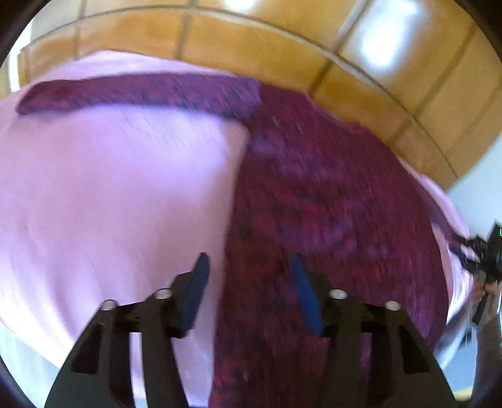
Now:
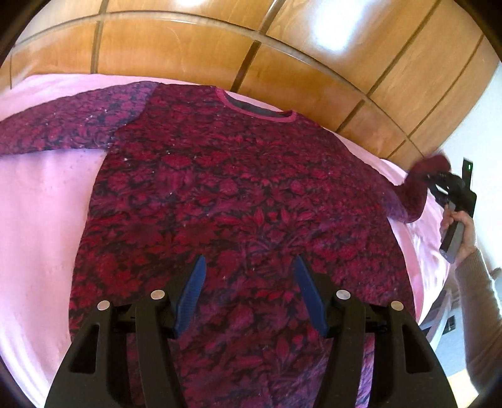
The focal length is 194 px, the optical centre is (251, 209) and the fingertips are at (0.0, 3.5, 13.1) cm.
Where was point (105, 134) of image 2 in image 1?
[243, 110]
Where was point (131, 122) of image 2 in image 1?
[260, 108]
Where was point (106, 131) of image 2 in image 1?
[242, 108]
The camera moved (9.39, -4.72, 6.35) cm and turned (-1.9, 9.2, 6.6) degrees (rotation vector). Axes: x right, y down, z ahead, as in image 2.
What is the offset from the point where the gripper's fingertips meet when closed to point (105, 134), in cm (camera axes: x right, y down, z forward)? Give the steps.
Same point in image 1: (243, 110)
Lens distortion: too large to triangulate
Depth by eye ≈ 15.2 cm
Right of the camera ≈ -15.6 cm
Down from the camera ≈ -8.0 cm
Offset = (right, down, depth) - fingertips = (-15.6, -8.0, 15.2) - (0.0, 3.5, 13.1) = (-15.6, -11.5, 2.1) cm
Would closing now pinch that exact spot? no
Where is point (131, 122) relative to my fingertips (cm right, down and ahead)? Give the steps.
Same point in image 1: (260, 108)
Lens distortion: too large to triangulate
Depth by eye ≈ 17.6 cm
Right of the camera ≈ -13.9 cm
Down from the camera ≈ -9.9 cm
Offset = (right, down, depth) - fingertips = (-13.9, -9.9, 17.6) - (0.0, 3.5, 13.1) = (-13.9, -13.4, 4.5) cm
Would closing now pinch that exact spot? no
